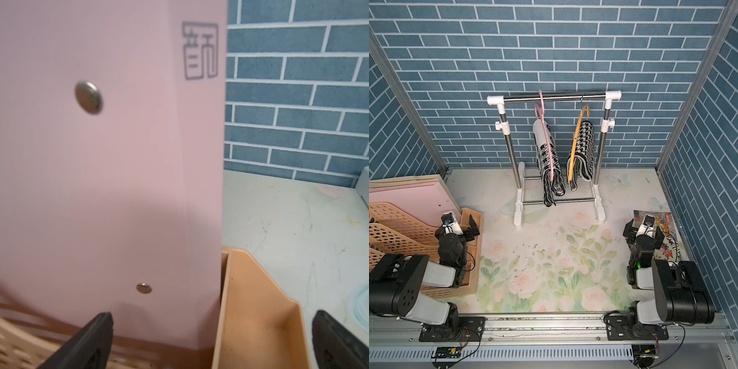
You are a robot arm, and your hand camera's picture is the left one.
[INFO] TCP advance needed to reach the file organizer at (258, 307): 6.3 cm
[INFO] L/R of the file organizer at (258, 307) w.r.t. gripper: Right
